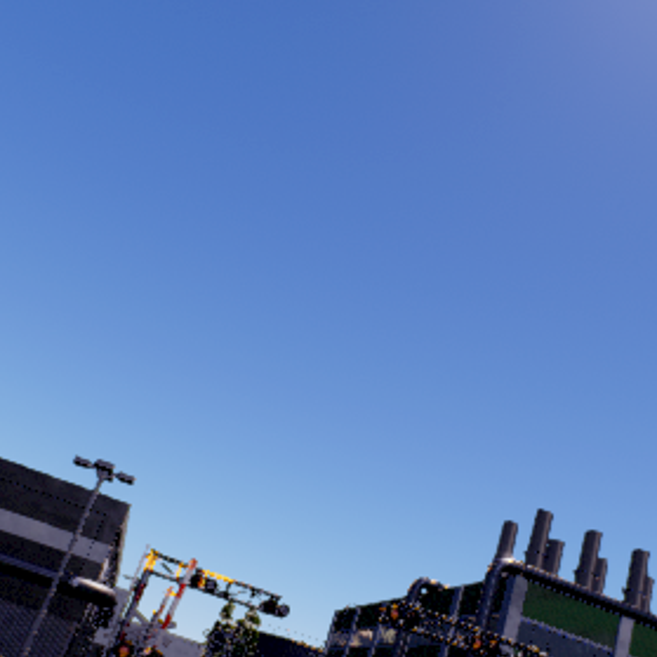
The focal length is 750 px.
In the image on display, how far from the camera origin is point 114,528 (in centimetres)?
3994

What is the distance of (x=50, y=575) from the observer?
3698cm

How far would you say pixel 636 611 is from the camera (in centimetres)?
4697

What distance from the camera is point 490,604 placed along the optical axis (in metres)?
44.5
